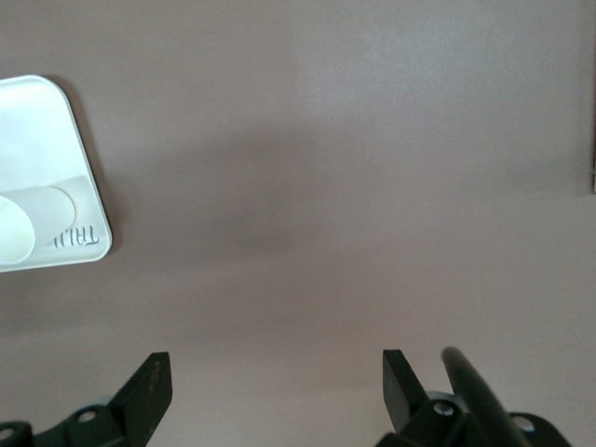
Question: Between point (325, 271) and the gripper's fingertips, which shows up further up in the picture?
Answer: Point (325, 271)

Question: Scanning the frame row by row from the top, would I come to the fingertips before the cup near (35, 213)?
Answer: No

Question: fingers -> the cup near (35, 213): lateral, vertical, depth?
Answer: Left: 26.5 cm; up: 4.7 cm; forward: 22.1 cm

